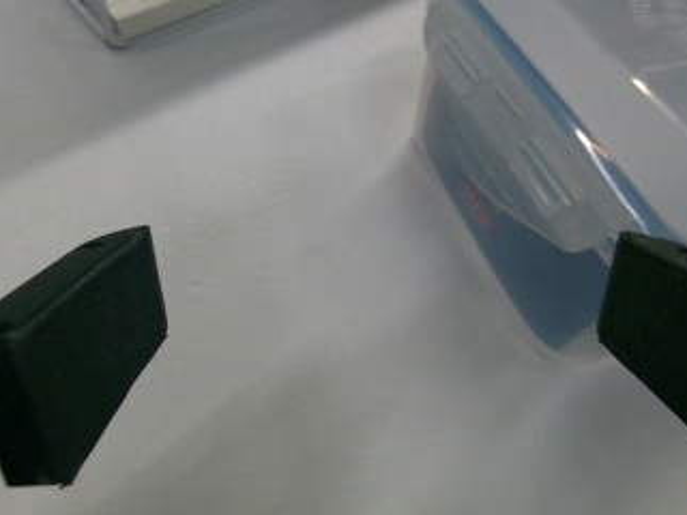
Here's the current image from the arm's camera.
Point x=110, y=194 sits 6.7 in from the camera.
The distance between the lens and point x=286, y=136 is 7.4 in.
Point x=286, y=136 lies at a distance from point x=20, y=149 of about 4.0 in.
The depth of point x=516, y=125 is 4.7 in.
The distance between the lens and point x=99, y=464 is 4.9 in.
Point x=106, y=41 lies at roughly 8.3 in from the camera.
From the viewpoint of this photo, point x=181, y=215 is 6.5 in away.
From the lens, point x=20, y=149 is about 7.1 in away.
